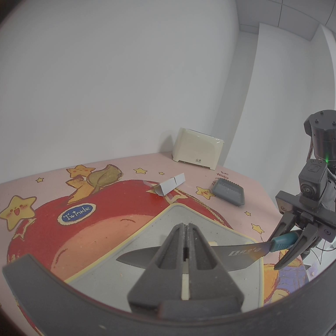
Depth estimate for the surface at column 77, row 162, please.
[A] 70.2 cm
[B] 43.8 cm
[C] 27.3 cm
C

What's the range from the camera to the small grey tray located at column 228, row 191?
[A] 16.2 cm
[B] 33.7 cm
B

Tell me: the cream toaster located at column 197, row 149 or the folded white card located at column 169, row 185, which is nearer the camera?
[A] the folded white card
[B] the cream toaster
A

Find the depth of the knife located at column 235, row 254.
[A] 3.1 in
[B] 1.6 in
A

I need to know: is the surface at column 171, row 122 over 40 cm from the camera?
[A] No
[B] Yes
B

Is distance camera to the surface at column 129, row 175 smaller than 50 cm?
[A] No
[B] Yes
B

